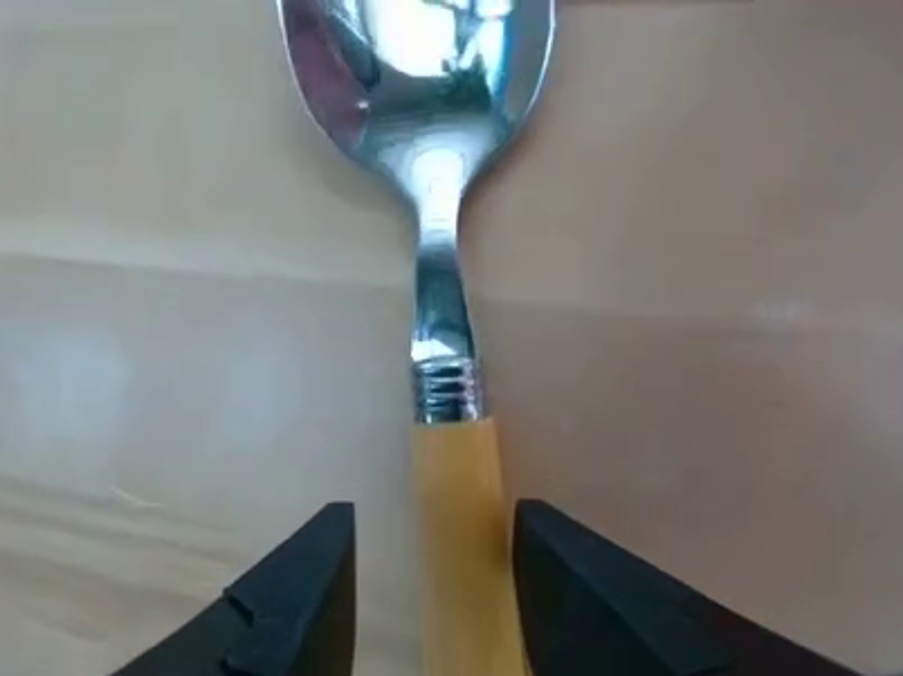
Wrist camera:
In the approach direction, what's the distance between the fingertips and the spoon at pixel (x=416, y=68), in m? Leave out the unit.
0.031
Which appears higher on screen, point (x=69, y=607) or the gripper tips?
The gripper tips.
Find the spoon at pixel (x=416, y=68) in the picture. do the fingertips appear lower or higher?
Lower.
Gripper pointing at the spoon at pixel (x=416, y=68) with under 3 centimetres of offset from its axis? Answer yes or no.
No.
